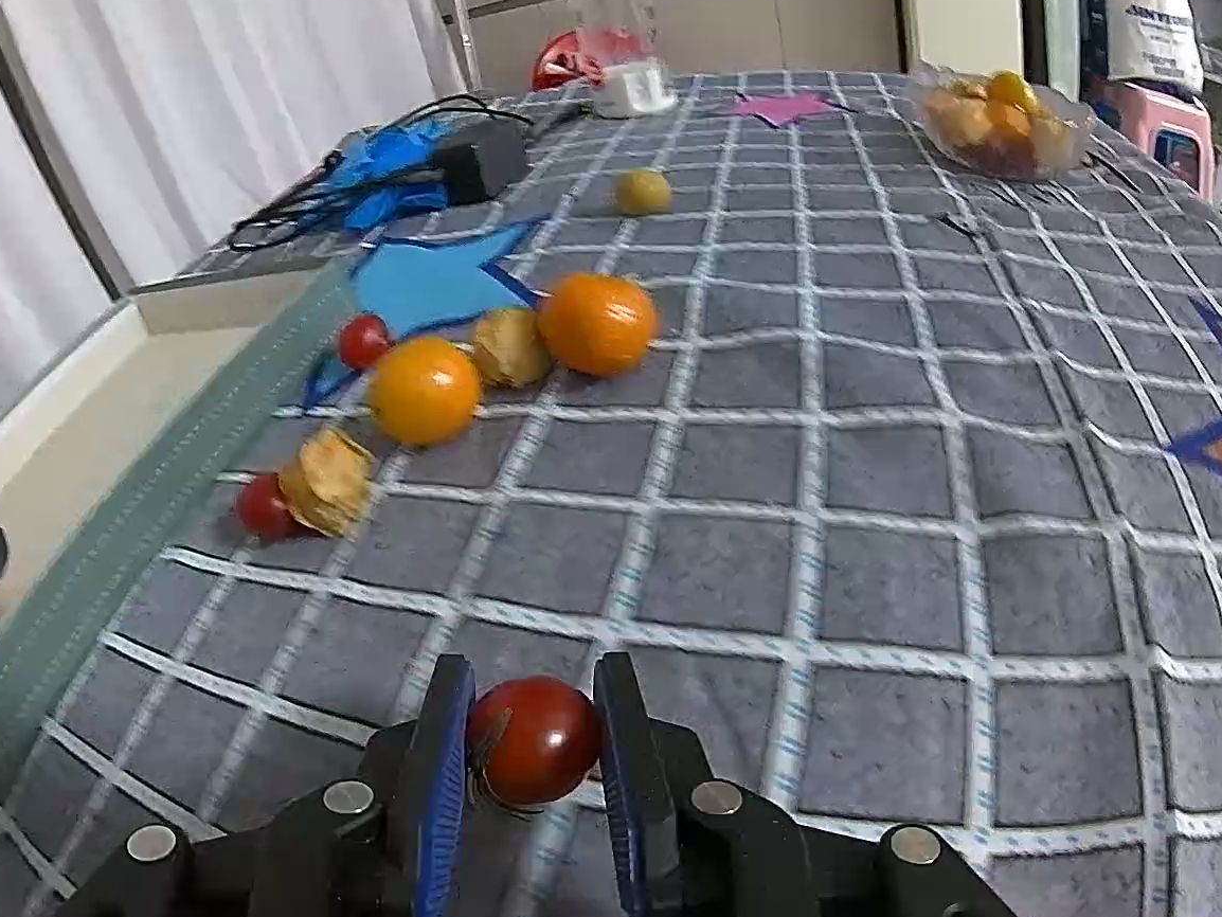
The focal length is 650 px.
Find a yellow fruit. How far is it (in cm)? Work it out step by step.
Location: (424, 385)
Opposite edges: (373, 411), (477, 370)
Span in the image = √((477 − 373)² + (411 − 370)²) = 112 px
Real span ≈ 3.5 cm
Depth = focal length × real span / span in the image = 650 × 3.5 / 112 = 20.3 cm
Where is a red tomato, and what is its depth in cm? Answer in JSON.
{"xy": [259, 504], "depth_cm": 19.5}
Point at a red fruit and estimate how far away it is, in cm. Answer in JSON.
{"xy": [529, 730], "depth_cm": 10.8}
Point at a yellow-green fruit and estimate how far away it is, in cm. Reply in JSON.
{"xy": [642, 189], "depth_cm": 29.4}
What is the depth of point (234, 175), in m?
0.833
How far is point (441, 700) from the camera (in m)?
0.105
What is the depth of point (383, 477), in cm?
21.0
